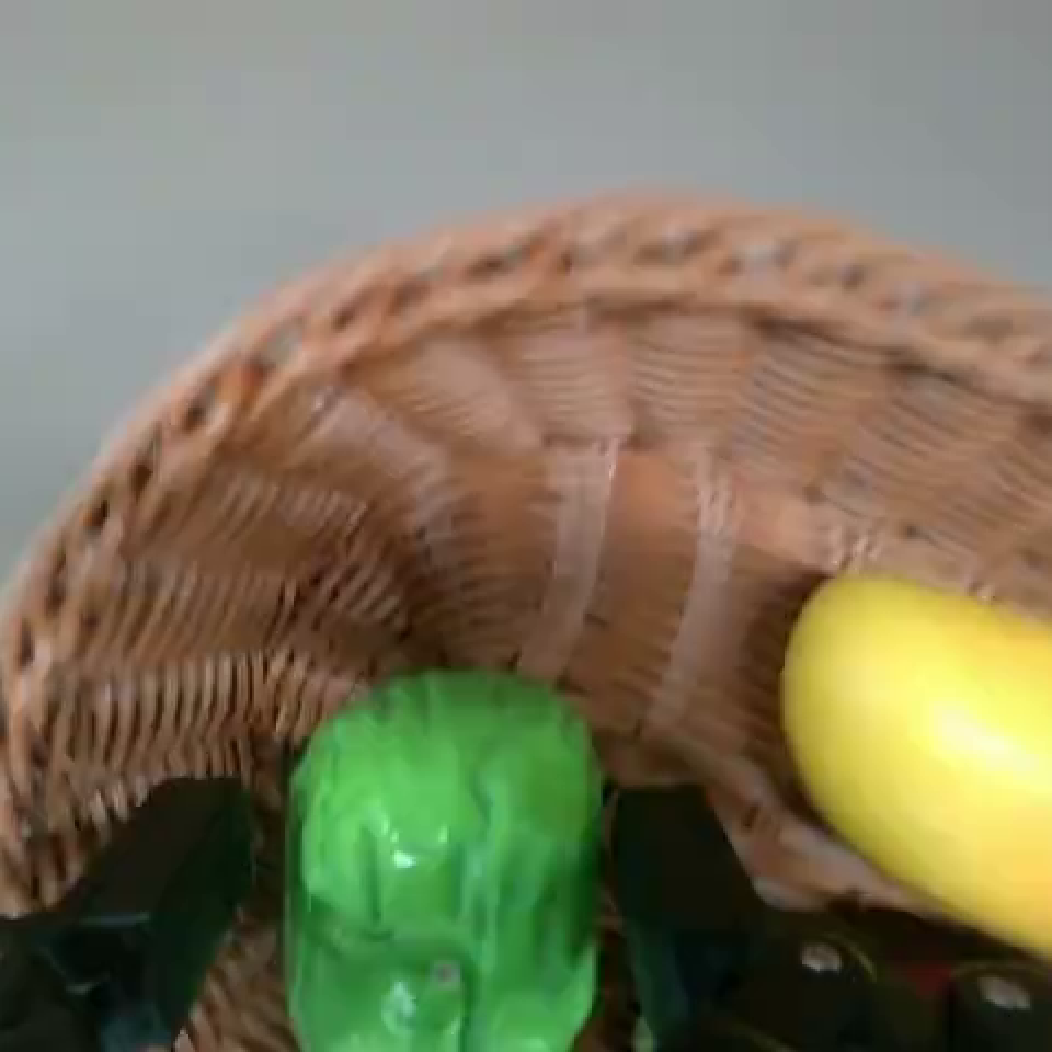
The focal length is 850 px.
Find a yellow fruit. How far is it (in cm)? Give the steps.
Pixel: (996, 750)
Edges: (962, 917), (1042, 621)
Span in the image = √((1042 − 962)² + (917 − 621)²) = 307 px
Actual span ≈ 5.9 cm
Distance from the camera = focal length × actual span / span in the image = 850 × 5.9 / 307 = 16.3 cm
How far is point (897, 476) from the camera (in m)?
0.177
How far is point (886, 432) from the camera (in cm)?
16.6
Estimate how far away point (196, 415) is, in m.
0.143
